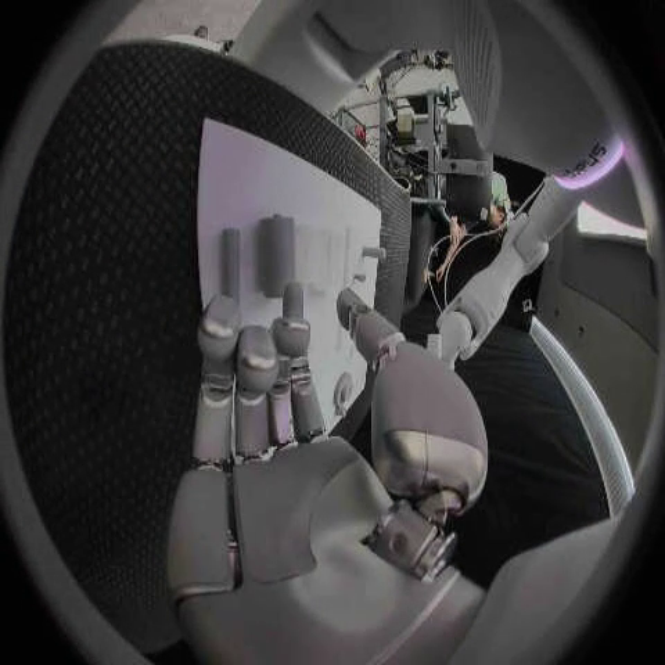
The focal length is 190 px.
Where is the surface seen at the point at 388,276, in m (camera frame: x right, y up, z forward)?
(0.172, 0.124, 0.512)

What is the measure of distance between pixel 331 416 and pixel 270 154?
0.368m

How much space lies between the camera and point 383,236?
427 mm

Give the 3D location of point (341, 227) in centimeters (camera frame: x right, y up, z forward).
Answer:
(1.9, 12.7, 27.1)

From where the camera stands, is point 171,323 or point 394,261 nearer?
point 171,323

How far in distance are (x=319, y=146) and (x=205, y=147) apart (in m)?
0.152

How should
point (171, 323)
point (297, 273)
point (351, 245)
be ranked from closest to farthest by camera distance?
point (171, 323)
point (297, 273)
point (351, 245)

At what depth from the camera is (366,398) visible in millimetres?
558

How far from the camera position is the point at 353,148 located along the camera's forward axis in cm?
26.2

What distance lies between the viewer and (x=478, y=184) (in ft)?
2.646

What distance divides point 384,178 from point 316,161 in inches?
10.46

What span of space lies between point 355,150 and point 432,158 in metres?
1.043

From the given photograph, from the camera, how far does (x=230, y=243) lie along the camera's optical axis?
13.3 cm

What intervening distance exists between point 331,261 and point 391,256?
0.308 meters

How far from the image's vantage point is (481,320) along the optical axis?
0.354m

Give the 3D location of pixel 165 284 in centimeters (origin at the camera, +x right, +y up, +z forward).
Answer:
(-12.3, 2.7, 10.6)

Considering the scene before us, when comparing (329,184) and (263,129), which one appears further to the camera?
(329,184)

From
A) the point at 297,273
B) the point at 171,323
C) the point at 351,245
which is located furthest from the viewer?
the point at 351,245

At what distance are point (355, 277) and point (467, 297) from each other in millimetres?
305

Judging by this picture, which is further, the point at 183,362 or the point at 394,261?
the point at 394,261

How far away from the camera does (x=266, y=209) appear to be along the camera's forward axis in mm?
164

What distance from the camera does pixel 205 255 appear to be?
0.127 metres

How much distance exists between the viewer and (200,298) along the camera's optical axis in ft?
0.433
